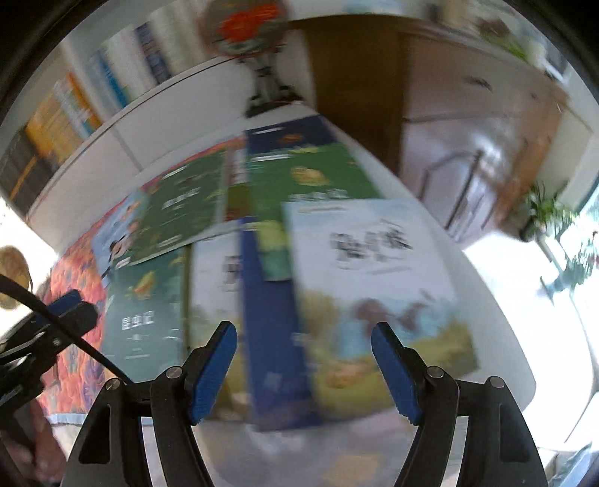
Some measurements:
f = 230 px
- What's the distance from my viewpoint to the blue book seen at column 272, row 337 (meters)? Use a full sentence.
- The camera sees the blue book seen at column 272, row 337 at a depth of 0.189 meters.
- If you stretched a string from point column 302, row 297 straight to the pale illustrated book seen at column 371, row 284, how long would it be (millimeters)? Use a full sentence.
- distance from point column 302, row 297 to the pale illustrated book seen at column 371, row 284 is roughly 64 millimeters
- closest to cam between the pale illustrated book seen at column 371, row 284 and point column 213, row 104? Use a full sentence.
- Looking at the pale illustrated book seen at column 371, row 284 and point column 213, row 104, what sits nearer the lens is the pale illustrated book seen at column 371, row 284.
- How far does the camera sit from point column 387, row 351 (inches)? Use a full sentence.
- From where the picture was taken, point column 387, row 351 is about 3.5 inches away.
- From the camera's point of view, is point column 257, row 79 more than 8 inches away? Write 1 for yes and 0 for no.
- 1
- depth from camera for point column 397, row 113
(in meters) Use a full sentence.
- In this image, the depth of point column 397, row 113 is roughly 0.261 meters.
